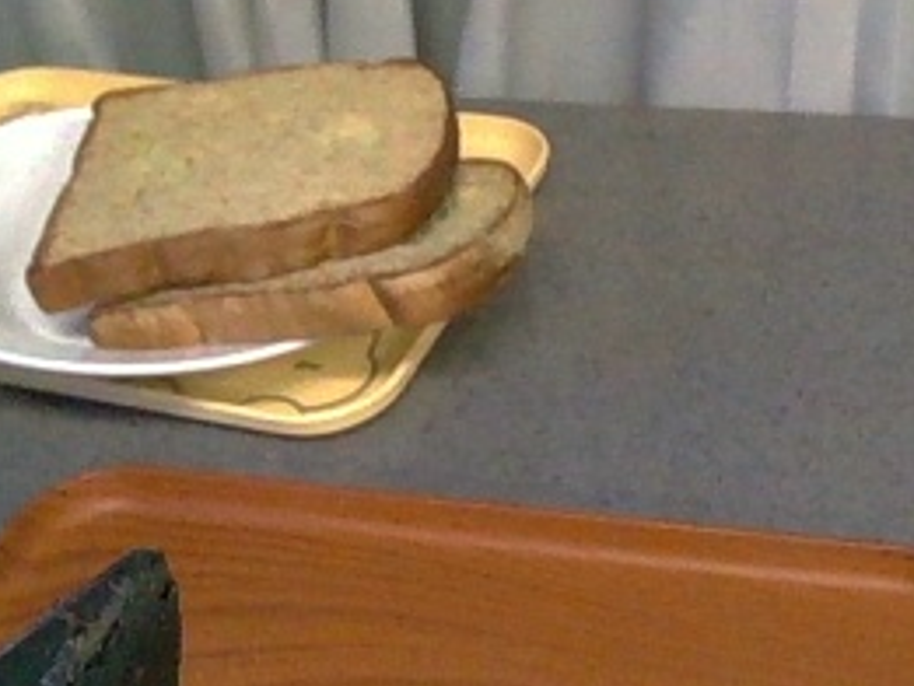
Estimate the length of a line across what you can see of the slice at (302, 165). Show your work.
Real size ≈ 14.8 cm
Edge pixels: (55, 208), (455, 140)
Size in the image = √((455 - 55)² + (208 - 140)²) = 406 px
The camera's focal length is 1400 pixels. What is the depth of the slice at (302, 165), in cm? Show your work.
Depth = focal length · real size / size in the image = 1400 · 14.8 / 406 = 51.0 cm
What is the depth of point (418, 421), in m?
0.496
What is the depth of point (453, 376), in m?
0.517
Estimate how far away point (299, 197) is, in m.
0.466
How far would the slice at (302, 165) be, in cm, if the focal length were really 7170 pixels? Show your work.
Depth = focal length · real size / size in the image = 7170 · 14.8 / 406 = 261.4 cm
